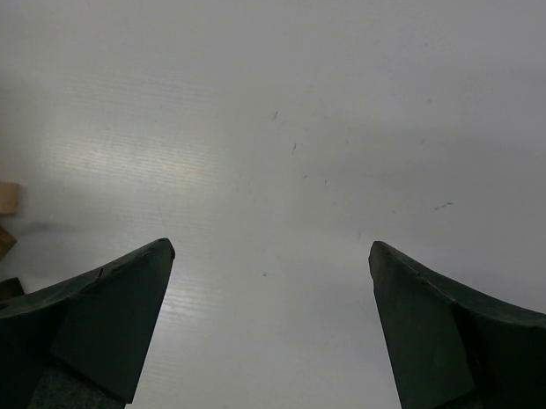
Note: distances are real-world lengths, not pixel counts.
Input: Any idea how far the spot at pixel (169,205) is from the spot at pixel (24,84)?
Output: 7.4in
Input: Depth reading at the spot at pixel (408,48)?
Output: 13.0in
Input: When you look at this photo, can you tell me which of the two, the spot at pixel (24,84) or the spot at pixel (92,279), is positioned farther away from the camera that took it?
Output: the spot at pixel (24,84)
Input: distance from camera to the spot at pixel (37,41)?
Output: 13.6in
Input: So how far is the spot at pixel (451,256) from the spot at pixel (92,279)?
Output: 12.3in
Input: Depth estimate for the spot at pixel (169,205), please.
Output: 13.1in
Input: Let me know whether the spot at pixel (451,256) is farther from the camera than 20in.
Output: no
